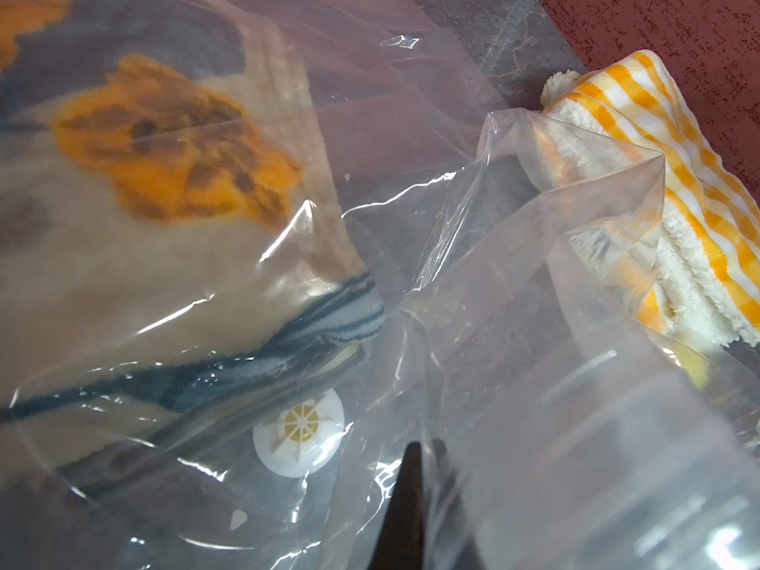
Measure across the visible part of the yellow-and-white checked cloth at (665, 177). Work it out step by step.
Actual size ≈ 25.5 cm
Edges: (614, 64), (738, 338)
Size in pixels = √((738 − 614)² + (338 − 64)²) = 301 px
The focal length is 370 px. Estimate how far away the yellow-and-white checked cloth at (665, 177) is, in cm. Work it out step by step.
Distance from the camera = focal length × actual size ÷ size in pixels = 370 × 25.5 ÷ 301 = 31.3 cm
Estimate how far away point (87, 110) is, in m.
0.168
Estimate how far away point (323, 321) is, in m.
0.192
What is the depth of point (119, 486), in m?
0.197
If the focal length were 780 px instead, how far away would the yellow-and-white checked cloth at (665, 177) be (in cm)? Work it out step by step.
Distance from the camera = focal length × actual size ÷ size in pixels = 780 × 25.5 ÷ 301 = 66.1 cm
